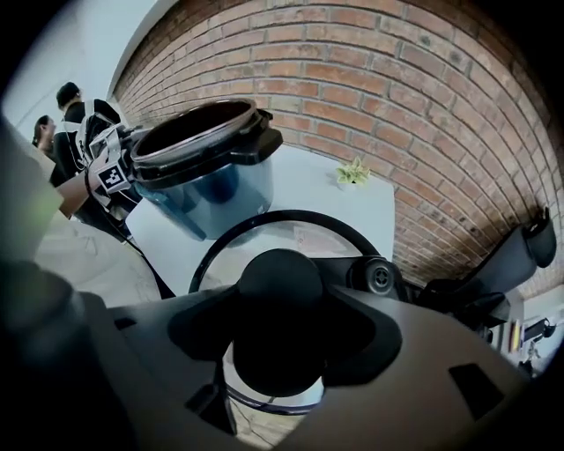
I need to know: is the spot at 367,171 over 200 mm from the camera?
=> yes
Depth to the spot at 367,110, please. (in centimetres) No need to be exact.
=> approximately 27 cm
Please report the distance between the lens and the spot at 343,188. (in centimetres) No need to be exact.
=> approximately 36 cm
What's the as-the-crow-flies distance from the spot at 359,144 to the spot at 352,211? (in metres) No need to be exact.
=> approximately 0.24 m
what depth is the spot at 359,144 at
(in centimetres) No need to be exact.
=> approximately 36 cm
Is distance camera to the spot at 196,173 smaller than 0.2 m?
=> yes
